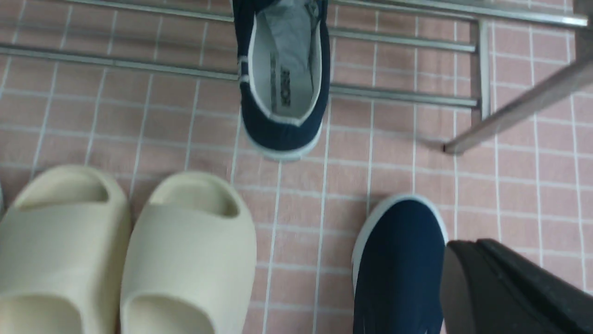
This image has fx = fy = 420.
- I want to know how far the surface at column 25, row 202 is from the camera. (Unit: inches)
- Approx. 15.0in.
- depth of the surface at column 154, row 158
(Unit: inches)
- Approx. 16.9in.
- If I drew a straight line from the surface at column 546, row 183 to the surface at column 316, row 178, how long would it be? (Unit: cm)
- Approx. 25.0cm.
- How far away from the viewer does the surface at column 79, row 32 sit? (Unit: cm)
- Approx. 45.4cm.
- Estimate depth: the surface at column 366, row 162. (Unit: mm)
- Approx. 446mm.
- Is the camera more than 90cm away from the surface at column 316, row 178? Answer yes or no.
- No.
